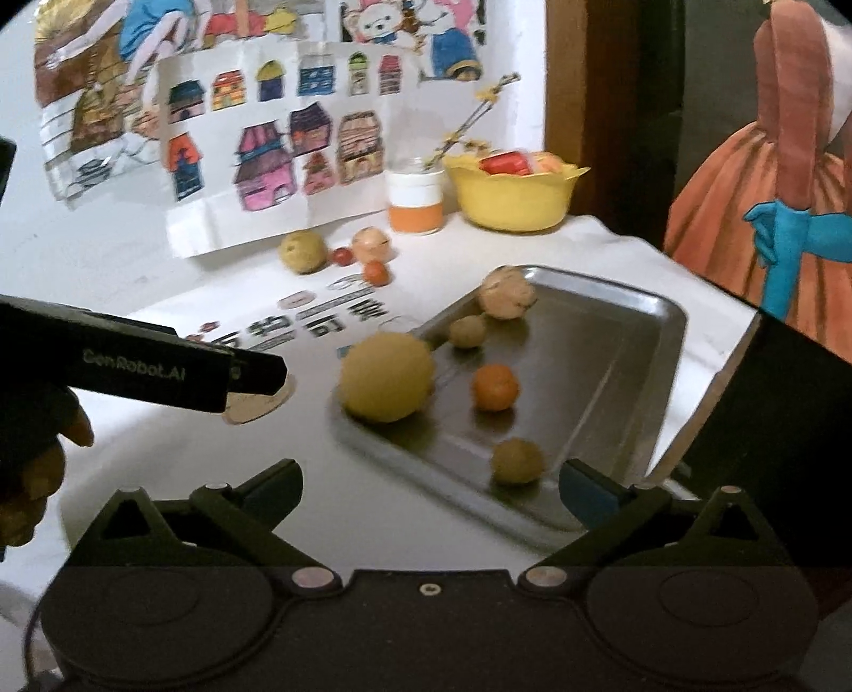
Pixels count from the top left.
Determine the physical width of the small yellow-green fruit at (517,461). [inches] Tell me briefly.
The small yellow-green fruit at (517,461) is roughly 1.2 inches across.
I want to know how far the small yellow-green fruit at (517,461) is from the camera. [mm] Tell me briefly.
In camera coordinates, the small yellow-green fruit at (517,461) has a depth of 207 millimetres.
